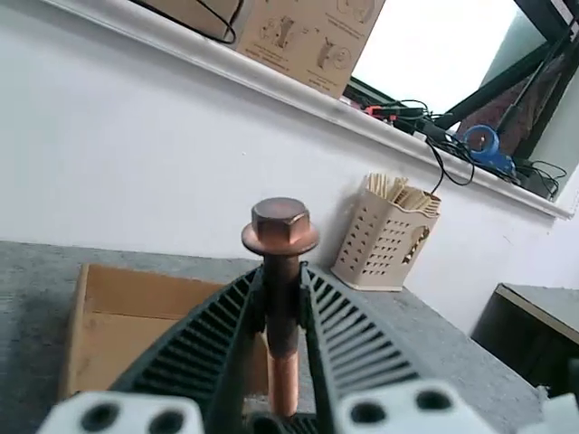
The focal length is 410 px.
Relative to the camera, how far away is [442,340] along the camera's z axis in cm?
63.7

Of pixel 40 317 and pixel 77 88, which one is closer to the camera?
pixel 40 317

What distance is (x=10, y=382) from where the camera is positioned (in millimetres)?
277

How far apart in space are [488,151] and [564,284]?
790 mm

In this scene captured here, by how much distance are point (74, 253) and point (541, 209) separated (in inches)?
40.47

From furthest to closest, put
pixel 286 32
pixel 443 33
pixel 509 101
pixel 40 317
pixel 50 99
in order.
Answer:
1. pixel 509 101
2. pixel 443 33
3. pixel 286 32
4. pixel 50 99
5. pixel 40 317

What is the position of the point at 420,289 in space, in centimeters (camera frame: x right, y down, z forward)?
(28.2, 15.7, 88.4)

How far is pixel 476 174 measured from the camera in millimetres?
801

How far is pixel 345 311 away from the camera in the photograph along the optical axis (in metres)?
0.105

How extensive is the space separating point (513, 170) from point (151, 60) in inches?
32.35

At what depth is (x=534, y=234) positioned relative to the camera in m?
1.075

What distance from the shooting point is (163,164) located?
491 millimetres

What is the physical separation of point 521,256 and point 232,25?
38.22 inches

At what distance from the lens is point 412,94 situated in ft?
3.713

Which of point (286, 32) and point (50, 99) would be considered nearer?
point (50, 99)

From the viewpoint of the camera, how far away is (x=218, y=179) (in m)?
0.541

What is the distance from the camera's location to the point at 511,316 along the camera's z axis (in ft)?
3.811

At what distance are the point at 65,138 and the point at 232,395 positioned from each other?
41.3cm

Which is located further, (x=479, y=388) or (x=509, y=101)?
(x=509, y=101)

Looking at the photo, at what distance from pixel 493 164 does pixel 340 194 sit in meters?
0.408

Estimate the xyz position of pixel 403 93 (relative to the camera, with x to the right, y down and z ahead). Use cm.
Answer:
(30.8, -33.5, 111.2)

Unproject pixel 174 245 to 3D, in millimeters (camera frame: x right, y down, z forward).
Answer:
(-155, 38, 547)

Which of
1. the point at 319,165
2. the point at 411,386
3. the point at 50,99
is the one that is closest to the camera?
the point at 411,386
